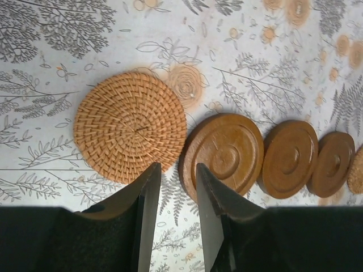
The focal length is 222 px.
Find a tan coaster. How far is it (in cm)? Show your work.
Position in the image: (129, 135)
Edges: (76, 144), (183, 109)
Size in the image = sqrt((183 - 76)^2 + (144 - 109)^2) = 113 px
Real size: about 9.8 cm
Distance from the camera = focal length * real size / size in the image = 222 * 9.8 / 113 = 19.3 cm
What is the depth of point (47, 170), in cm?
17.4
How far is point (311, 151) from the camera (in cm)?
31.0
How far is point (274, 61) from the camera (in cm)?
25.5
